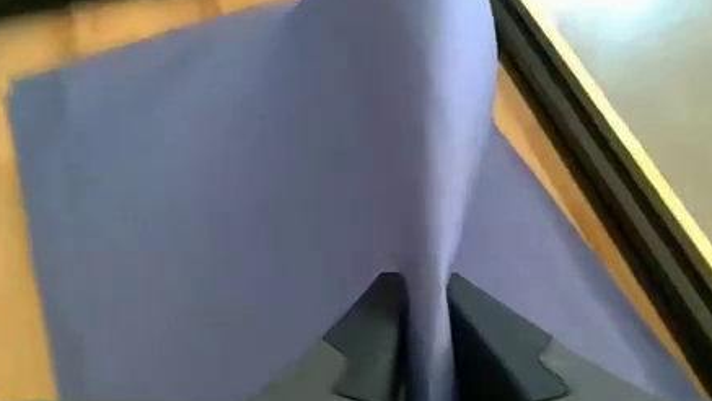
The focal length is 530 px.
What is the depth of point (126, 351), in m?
0.22
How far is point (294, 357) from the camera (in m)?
0.21
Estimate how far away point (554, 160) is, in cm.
26.6
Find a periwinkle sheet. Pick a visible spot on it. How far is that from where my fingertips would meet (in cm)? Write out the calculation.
Where the fingertips would meet: pixel (425, 297), depth ≈ 10.9 cm
Periwinkle sheet: pixel (259, 191), depth ≈ 24.9 cm
Forward = object depth - fingertip depth = 24.9 - 10.9 = 14.0 cm
Right of the fingertips ≈ -6.4 cm
Down from the fingertips ≈ -2.6 cm
Straight-line distance = √(forward² + right² + down²) = √(14.0² + (-6.4)² + (-2.6)²) = 15.6 cm
